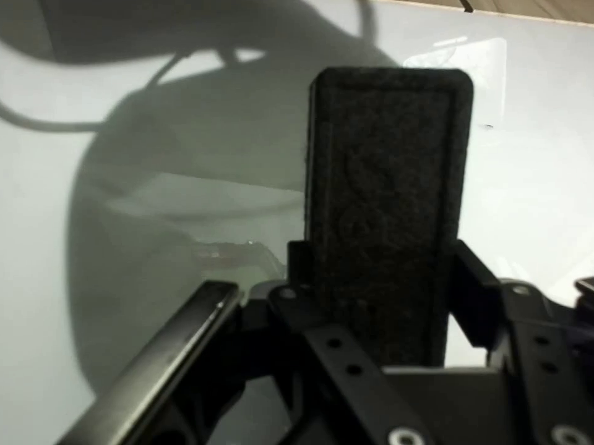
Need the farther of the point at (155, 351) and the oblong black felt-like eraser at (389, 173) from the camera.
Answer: The oblong black felt-like eraser at (389, 173)
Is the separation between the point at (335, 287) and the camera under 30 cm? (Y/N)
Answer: Y
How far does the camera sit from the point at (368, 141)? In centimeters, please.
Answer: 16.2 cm
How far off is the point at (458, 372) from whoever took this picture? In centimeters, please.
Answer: 9.4 cm
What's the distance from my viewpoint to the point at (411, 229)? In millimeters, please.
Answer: 165 mm
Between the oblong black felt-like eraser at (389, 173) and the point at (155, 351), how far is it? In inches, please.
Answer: 4.0 in
